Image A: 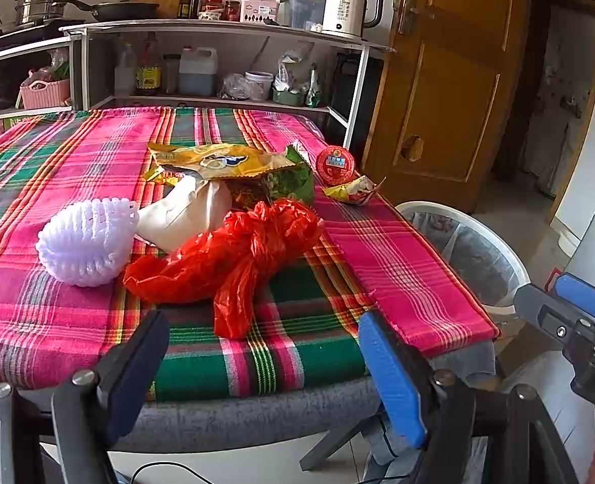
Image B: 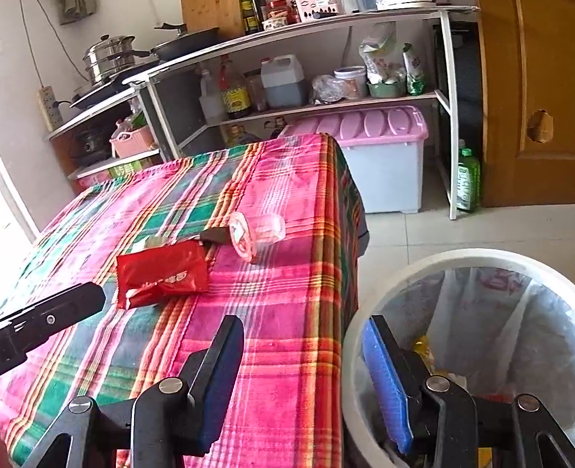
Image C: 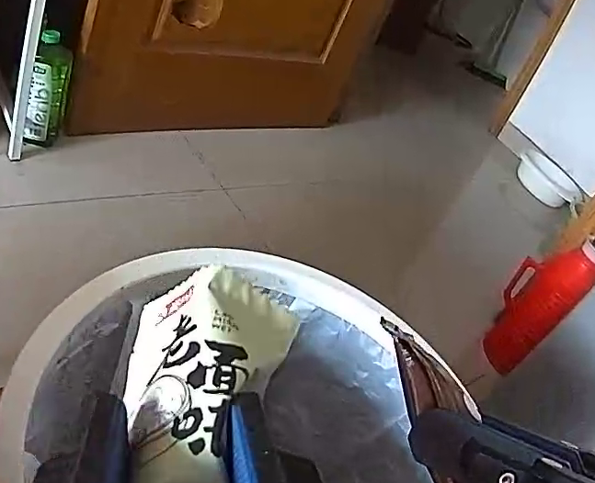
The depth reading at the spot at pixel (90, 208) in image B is 21.1 inches.
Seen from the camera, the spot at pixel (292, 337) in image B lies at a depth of 8.1 inches.
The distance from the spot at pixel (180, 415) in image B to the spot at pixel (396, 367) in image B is 2.4 inches.
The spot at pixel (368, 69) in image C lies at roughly 87.5 inches from the camera.
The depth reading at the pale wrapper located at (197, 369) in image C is 4.4 inches.
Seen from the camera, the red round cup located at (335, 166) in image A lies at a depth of 14.0 inches.
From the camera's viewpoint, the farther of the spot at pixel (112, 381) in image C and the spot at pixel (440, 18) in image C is the spot at pixel (440, 18) in image C.
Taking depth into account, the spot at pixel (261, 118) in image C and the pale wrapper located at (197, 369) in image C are 53.1 inches apart.
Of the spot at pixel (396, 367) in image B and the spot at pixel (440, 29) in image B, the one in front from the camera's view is the spot at pixel (396, 367) in image B.
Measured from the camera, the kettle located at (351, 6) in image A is 32.5 inches away.
